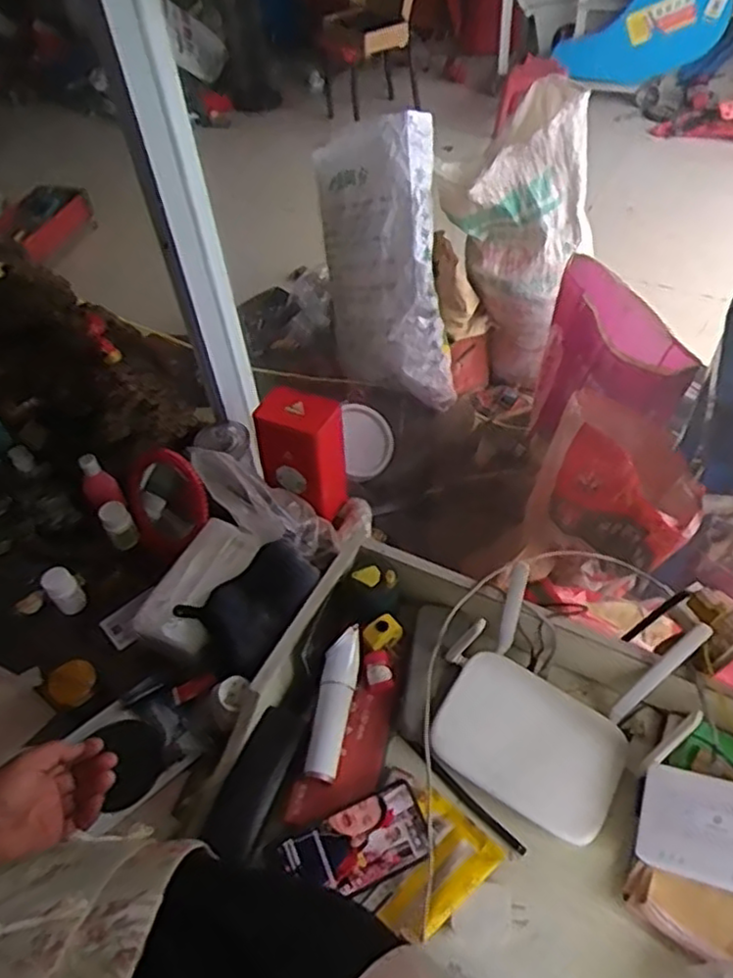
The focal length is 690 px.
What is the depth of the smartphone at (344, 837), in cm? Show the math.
Opposite edges: (281, 868), (415, 796)
Physical size parallel to the image plane ~ 15.1 cm
Size in the image = sqrt((415 - 281)**2 + (868 - 796)**2) = 152 px
Depth = focal length * physical size / size in the image = 690 * 15.1 / 152 = 68.5 cm
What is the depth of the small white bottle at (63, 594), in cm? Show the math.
Opposite edges: (47, 570), (82, 611)
Physical size parallel to the image plane ~ 7.2 cm
Size in the image = sqrt((82 - 47)**2 + (611 - 570)**2) = 54 px
Depth = focal length * physical size / size in the image = 690 * 7.2 / 54 = 92.0 cm
